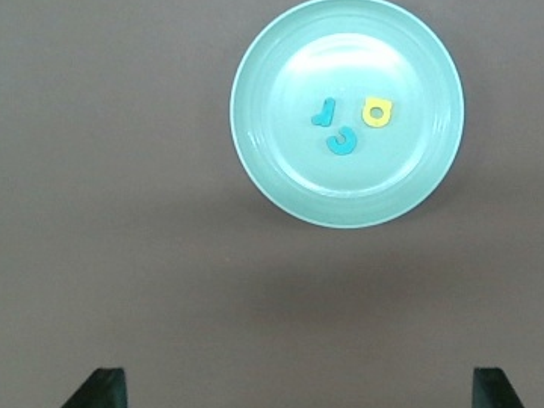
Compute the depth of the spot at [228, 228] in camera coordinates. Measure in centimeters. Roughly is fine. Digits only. 54
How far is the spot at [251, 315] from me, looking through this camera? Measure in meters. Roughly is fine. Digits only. 0.56
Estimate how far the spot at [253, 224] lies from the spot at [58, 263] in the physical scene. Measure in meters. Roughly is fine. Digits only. 0.19
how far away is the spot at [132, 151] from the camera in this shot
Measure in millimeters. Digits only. 542
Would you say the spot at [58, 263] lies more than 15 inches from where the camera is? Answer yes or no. yes
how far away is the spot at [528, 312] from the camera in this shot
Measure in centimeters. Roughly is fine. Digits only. 53
